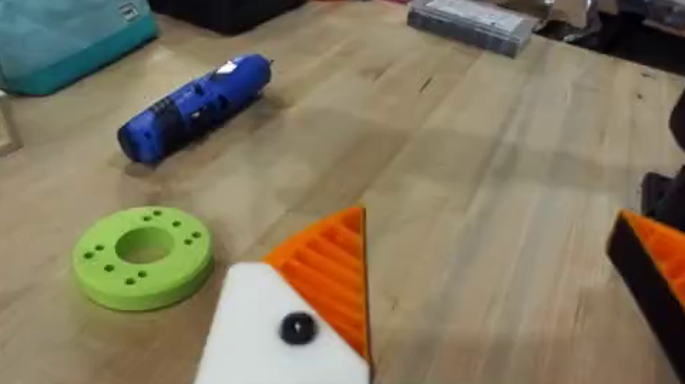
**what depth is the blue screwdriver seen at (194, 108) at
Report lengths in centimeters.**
49.2 centimeters

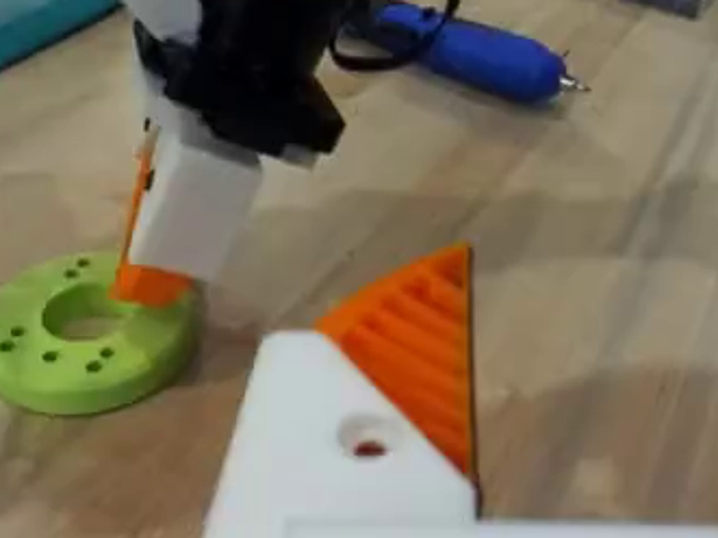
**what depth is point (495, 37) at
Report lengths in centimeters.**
57.9 centimeters

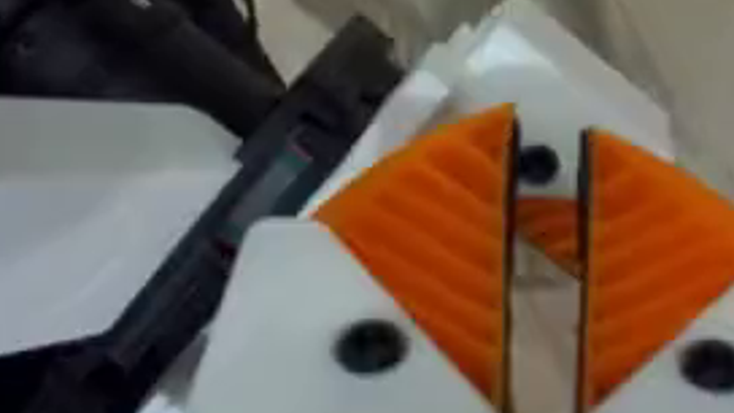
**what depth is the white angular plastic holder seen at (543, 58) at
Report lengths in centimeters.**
20.9 centimeters

